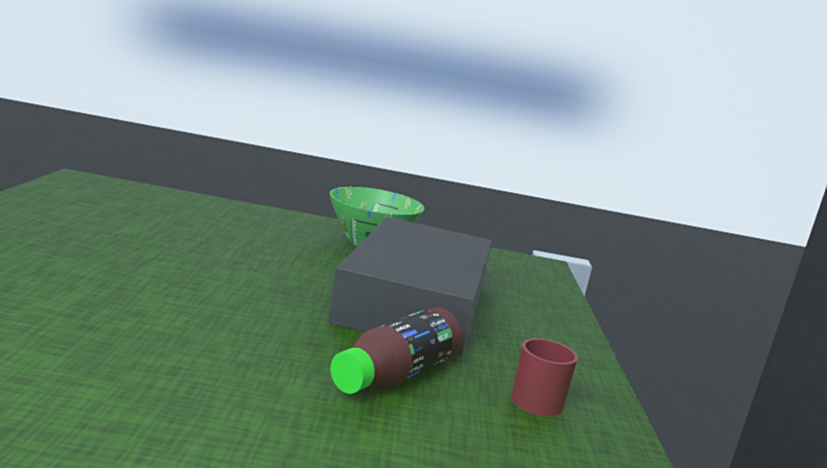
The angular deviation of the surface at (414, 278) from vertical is 90°.
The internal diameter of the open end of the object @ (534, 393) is 4 cm.
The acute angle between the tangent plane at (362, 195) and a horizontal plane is 66°.
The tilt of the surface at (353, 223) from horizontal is 60°.
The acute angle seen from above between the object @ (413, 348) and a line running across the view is 54°.
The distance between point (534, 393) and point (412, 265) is 18 cm.
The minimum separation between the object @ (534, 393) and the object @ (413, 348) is 5 cm.
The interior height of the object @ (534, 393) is 4 cm.
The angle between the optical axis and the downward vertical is 74°.
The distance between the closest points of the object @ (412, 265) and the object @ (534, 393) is 6 cm.
